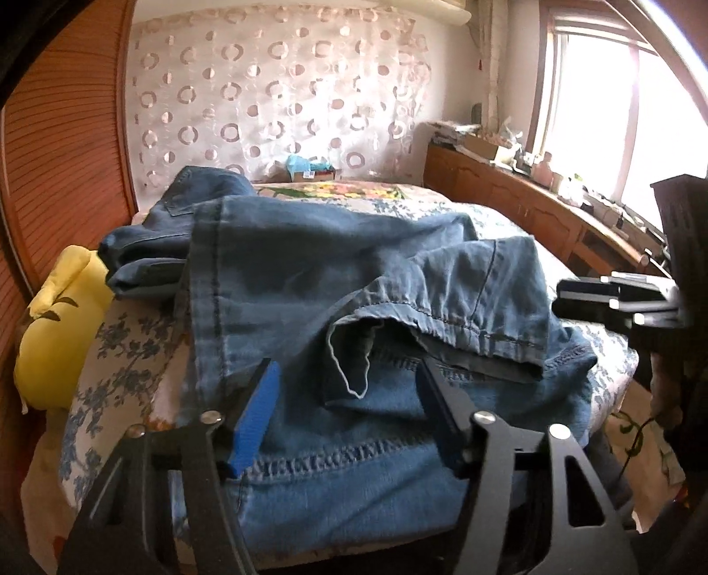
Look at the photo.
- true distance the point at (437, 99) to the cluttered wooden cabinet at (531, 198) (inches): 50.5
- 3D dist the point at (354, 450) to the point at (489, 182) (inches): 75.7
- lens-to-point at (489, 182) distance (inches): 61.6
- the cluttered wooden cabinet at (531, 198) distance from lens (inches): 49.7
- spatial distance the point at (432, 506) to the point at (409, 431) (inches): 1.8
- more distant of the point at (449, 169) / the point at (354, 450): point at (449, 169)
